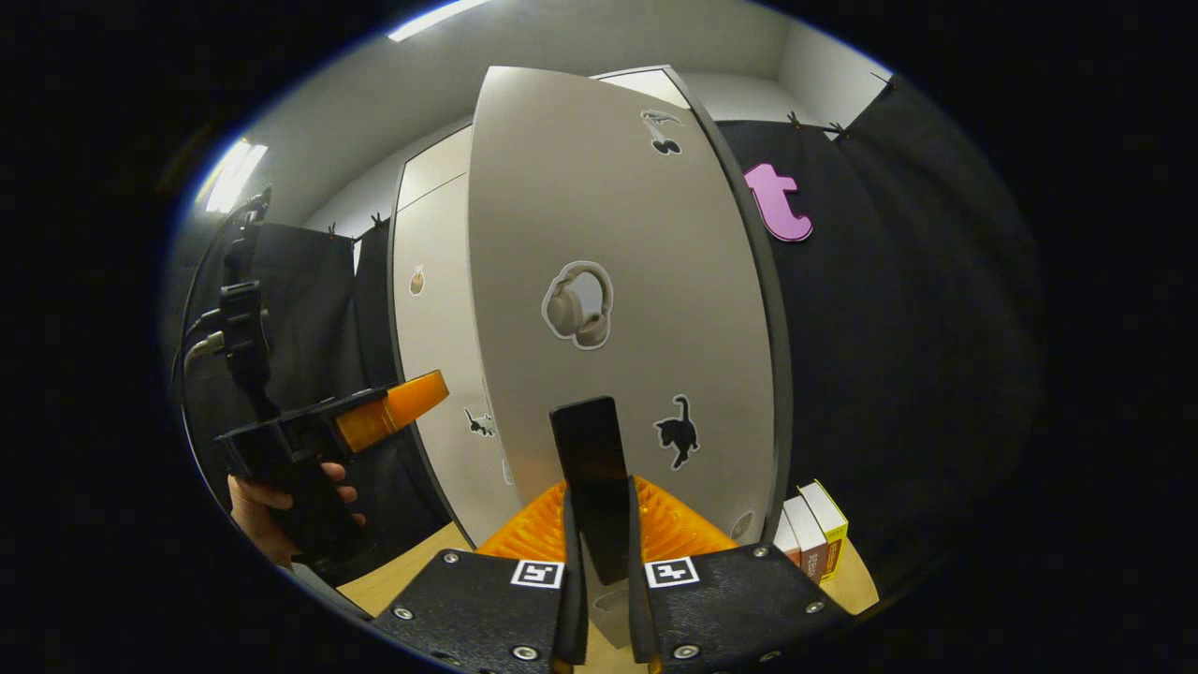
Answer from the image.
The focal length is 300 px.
Would the headphone sticker @ (x=576, y=326) make it through a 1 inch-wide passage?
a. Yes
b. No
b.
what depth is the headphone sticker @ (x=576, y=326) at
a. 9.3 inches
b. 6.5 inches
b.
What's the straight distance from the cat sticker @ (x=676, y=429) over to the headphone sticker @ (x=576, y=326)?
a. 4.1 inches
b. 2.0 inches
a.
